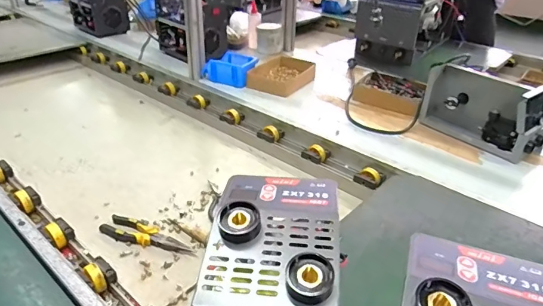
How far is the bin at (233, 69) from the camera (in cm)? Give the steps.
Edges: (202, 75), (258, 59)
Actual span across the view ≈ 18.2 cm
Span in the image = √((258 − 202)² + (75 − 59)²) = 58 px
Focal length ≈ 410 px
Depth = focal length × actual span / span in the image = 410 × 18.2 / 58 = 128.7 cm
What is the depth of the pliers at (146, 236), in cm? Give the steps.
Edges: (99, 229), (192, 250)
Actual span across the view ≈ 18.3 cm
Span in the image = √((192 − 99)² + (250 − 229)²) = 95 px
Depth = focal length × actual span / span in the image = 410 × 18.3 / 95 = 79.0 cm
